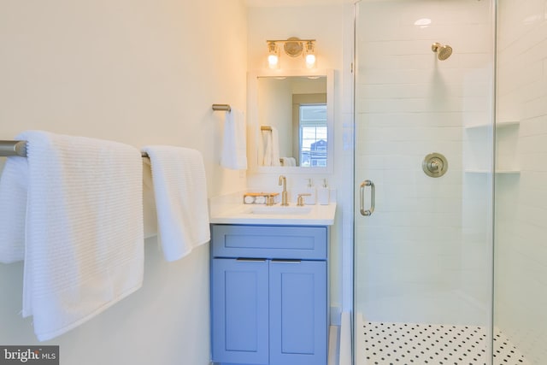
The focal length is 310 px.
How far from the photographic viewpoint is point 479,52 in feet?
6.55

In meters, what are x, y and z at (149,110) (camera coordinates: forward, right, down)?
(1.16, -0.46, -0.27)

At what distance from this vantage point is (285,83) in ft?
8.27

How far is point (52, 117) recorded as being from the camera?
0.75 metres

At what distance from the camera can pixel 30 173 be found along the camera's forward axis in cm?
58

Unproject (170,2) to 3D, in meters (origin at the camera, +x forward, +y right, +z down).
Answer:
(1.27, -0.42, -0.73)

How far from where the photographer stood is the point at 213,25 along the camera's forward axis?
1764 mm

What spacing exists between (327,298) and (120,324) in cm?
110

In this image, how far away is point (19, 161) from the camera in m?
0.60

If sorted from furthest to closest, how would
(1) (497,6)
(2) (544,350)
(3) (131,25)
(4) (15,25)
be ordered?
(1) (497,6) > (2) (544,350) > (3) (131,25) > (4) (15,25)

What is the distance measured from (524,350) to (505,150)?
113 cm

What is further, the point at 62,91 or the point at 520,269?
the point at 520,269

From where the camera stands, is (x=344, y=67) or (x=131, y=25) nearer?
(x=131, y=25)

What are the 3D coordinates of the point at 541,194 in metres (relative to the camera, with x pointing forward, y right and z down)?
(1.63, 1.40, 0.06)

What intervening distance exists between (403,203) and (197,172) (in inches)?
60.9

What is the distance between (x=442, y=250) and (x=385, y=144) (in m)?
0.82

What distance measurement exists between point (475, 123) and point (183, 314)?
207 centimetres

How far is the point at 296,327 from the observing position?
1707 mm

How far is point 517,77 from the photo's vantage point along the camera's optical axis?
1.79 metres

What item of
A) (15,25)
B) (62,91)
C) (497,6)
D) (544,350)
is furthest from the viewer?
(497,6)

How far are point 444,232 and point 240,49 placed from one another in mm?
1979

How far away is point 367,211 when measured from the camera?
83.0 inches

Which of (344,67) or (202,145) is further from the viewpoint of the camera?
(344,67)
